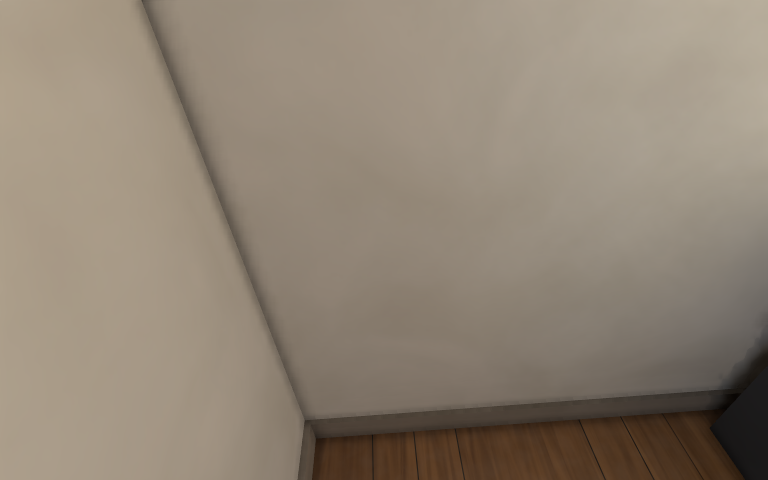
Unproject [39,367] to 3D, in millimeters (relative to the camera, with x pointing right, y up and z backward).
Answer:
(-285, -105, -322)

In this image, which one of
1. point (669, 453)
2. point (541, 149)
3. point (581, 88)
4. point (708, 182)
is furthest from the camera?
point (669, 453)

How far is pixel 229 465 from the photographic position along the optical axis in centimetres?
65.7

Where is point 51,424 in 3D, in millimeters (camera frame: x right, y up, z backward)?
(-281, -156, -329)

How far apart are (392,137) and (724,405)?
1368mm

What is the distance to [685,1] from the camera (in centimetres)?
53.3

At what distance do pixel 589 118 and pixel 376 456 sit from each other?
1.07 metres

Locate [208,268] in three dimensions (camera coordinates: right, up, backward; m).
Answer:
(-0.286, -0.047, -0.636)

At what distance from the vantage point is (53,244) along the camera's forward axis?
1.132 feet

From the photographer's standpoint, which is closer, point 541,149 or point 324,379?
point 541,149

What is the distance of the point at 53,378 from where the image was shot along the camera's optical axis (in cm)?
33.5

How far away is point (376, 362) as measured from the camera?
1020mm

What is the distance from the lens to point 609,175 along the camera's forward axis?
2.292 ft

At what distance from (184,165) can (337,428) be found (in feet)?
3.08

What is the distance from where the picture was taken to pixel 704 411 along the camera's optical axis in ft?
4.00

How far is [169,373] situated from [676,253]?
961mm

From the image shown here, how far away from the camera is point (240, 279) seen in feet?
2.52

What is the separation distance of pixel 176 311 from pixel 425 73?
1.606 ft

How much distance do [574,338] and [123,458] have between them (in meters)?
0.95

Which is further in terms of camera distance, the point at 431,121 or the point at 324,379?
the point at 324,379

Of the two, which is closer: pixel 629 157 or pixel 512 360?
pixel 629 157

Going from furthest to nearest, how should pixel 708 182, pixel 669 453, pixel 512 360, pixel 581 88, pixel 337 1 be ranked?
pixel 669 453
pixel 512 360
pixel 708 182
pixel 581 88
pixel 337 1

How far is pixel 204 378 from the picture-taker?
0.59 m
